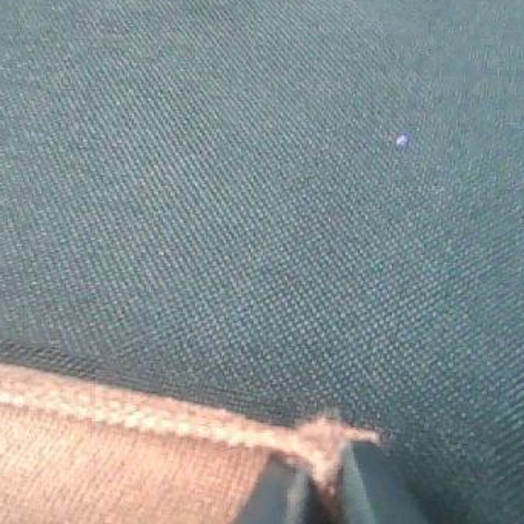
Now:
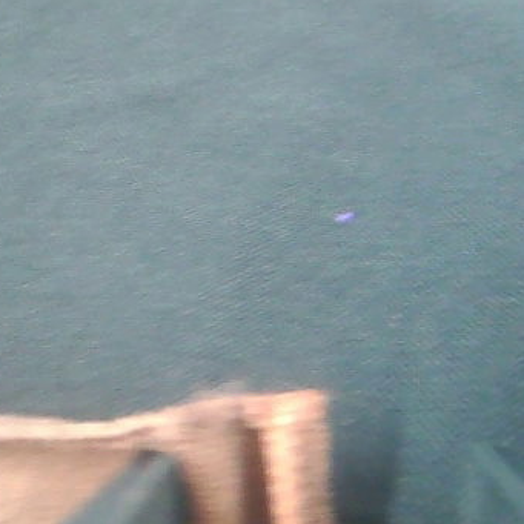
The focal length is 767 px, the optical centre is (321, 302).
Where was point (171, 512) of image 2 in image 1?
on the gripper
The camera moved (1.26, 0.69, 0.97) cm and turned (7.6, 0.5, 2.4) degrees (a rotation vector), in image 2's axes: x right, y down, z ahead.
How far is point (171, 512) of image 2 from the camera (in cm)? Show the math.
Match in image 1: it moves with the camera, so can't triangulate
Depth by eye ≈ 10.9 cm
